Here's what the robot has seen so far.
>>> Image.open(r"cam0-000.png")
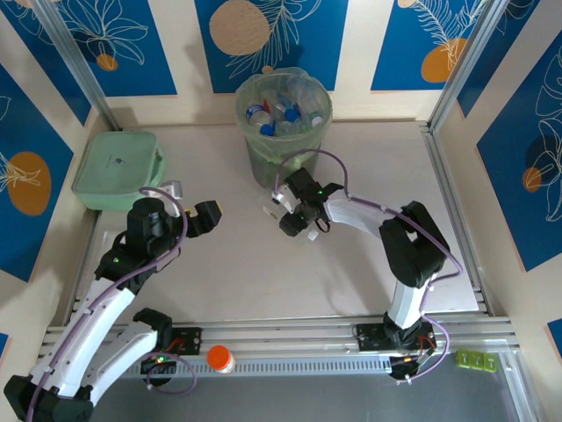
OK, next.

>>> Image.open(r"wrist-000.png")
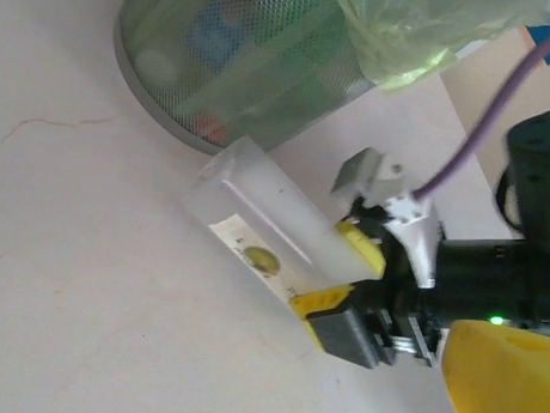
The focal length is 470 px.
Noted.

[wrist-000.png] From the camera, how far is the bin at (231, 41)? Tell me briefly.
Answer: It's 0.332 meters away.
